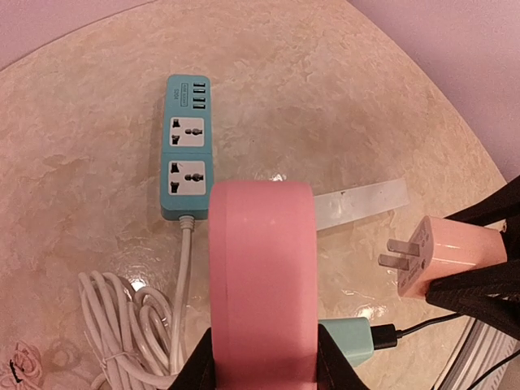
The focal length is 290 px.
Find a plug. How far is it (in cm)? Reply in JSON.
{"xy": [443, 248], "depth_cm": 10.0}
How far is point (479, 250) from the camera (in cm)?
9.7
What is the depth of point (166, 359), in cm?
19.4
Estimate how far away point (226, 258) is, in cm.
7.5
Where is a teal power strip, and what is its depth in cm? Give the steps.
Location: (187, 158)
Opposite edges: (162, 147), (211, 147)
Apparent size = 211 − 162 = 49 px
True size ≈ 4.7 cm
Distance from the camera = focal length × true size ÷ apparent size = 290 × 4.7 ÷ 49 = 27.8 cm
